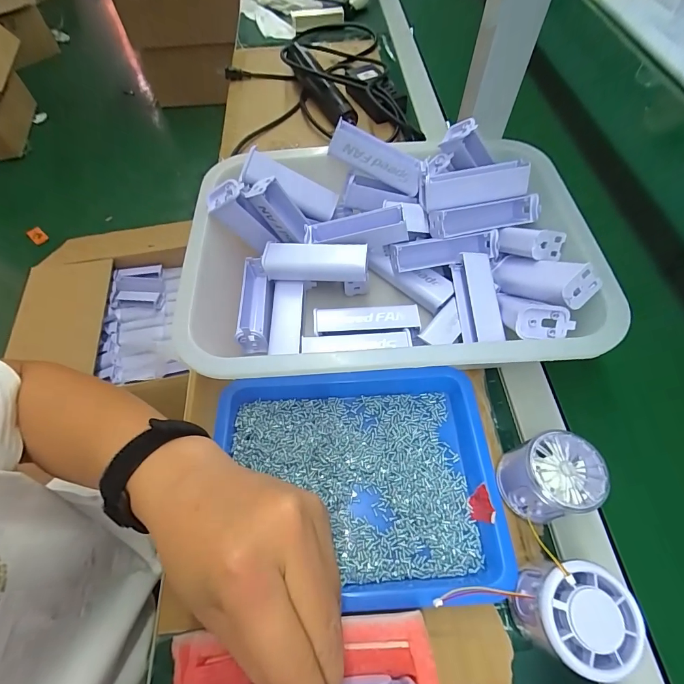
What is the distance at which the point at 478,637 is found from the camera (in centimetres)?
25.8

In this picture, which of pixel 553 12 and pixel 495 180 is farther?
pixel 553 12

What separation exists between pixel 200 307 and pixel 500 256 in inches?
14.63

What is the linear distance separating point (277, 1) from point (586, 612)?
3.401 feet

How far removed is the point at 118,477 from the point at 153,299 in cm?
73.4

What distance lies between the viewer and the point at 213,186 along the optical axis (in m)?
0.361

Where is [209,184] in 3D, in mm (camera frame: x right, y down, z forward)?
(-127, -151, 367)

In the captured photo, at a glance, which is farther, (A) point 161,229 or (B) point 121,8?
(B) point 121,8

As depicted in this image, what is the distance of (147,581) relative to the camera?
362 millimetres

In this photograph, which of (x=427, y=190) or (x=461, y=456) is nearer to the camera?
(x=461, y=456)

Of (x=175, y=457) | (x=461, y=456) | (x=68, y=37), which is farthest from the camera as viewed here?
(x=68, y=37)

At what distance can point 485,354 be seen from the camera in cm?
28.0

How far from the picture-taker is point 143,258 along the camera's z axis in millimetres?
927

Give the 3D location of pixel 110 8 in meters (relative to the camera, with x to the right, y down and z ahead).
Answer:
(-1.213, -1.747, 2.013)

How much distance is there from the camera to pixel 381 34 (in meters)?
0.711

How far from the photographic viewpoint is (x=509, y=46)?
41.8 centimetres

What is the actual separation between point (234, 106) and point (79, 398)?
23.31 inches

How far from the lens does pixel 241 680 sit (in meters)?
0.220

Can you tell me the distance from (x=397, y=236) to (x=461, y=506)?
0.249 m

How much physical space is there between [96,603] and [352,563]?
0.684 feet

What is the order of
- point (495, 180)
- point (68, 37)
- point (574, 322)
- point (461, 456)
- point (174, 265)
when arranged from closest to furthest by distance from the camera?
point (574, 322) → point (461, 456) → point (495, 180) → point (174, 265) → point (68, 37)

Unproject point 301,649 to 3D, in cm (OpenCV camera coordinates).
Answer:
(-1.6, 11.8, 14.7)

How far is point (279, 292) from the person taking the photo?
1.333 ft
